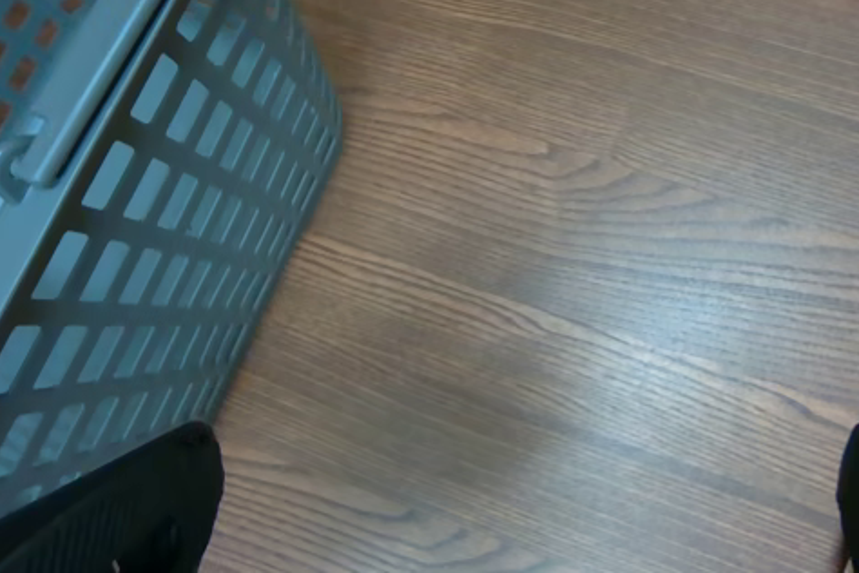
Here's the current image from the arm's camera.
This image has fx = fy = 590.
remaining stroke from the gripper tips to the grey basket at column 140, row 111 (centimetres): 14.8
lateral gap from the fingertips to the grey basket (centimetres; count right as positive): -14.1
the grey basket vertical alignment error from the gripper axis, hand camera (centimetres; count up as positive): 2.2
